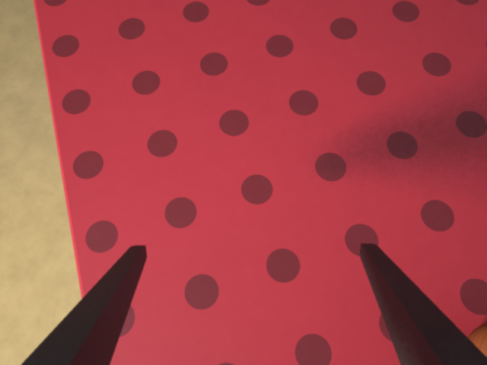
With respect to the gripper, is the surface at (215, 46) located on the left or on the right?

Left.

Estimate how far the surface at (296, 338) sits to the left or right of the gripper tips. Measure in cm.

2.0 cm right.

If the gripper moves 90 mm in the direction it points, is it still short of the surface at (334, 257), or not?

No.

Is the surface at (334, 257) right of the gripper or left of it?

Right.

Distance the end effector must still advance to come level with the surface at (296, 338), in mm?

20 mm.

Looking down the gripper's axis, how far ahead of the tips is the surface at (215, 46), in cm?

12.8 cm.

